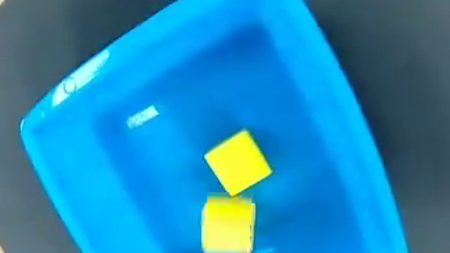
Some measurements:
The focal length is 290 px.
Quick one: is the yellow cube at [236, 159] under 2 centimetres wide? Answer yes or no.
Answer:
No
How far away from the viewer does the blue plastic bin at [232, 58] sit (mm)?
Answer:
About 192 millimetres.
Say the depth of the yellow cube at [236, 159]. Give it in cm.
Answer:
Approximately 19.3 centimetres.
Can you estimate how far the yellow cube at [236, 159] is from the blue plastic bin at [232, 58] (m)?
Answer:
Best guess: 0.070 metres.
